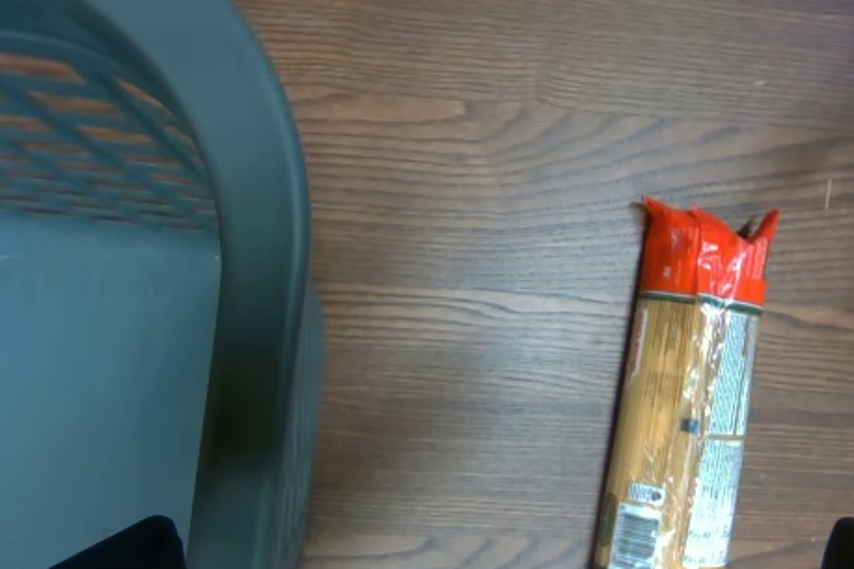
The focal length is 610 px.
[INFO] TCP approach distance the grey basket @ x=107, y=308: 10.3 in
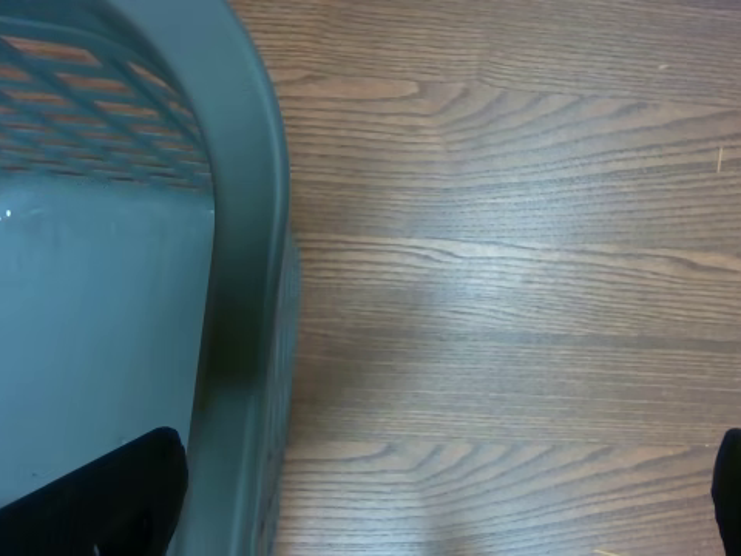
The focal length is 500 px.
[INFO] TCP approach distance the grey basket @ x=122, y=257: 10.2 in
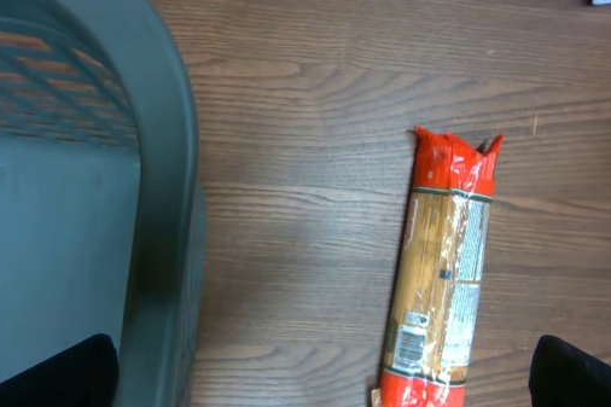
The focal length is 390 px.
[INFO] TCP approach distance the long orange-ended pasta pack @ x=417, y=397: 7.6 in
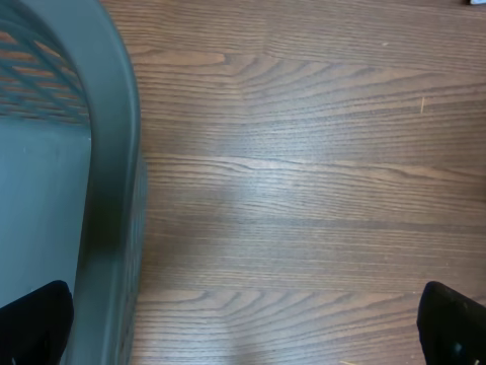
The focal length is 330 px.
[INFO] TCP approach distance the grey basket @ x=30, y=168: 10.2 in
